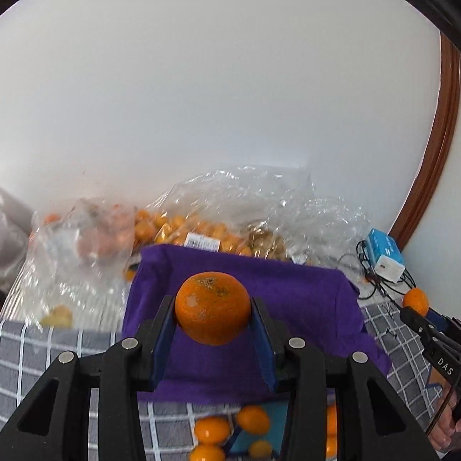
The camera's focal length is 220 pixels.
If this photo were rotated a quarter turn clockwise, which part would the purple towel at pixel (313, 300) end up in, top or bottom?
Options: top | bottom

bottom

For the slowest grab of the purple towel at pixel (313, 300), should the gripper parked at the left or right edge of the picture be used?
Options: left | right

left

